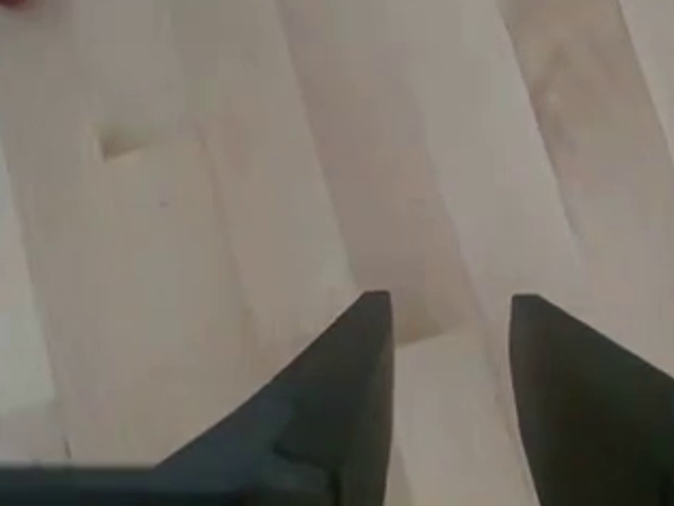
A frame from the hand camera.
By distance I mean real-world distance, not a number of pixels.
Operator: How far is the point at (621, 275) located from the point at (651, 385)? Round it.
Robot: 22 cm
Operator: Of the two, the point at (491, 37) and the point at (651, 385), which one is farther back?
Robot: The point at (491, 37)
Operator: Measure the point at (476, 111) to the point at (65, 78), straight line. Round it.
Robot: 19 cm
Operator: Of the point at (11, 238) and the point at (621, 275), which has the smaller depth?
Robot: The point at (621, 275)
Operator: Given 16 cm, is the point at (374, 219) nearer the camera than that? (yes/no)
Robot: No
